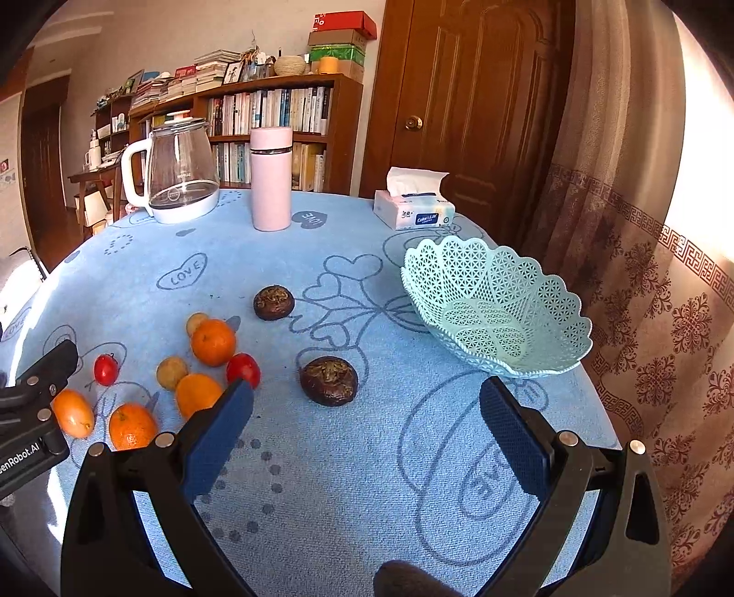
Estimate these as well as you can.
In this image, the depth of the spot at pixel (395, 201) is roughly 454 millimeters.
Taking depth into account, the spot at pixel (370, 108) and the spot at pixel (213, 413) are 1305 millimeters apart.
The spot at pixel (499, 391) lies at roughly 92 millimeters from the camera.
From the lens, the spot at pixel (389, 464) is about 166 millimeters away.
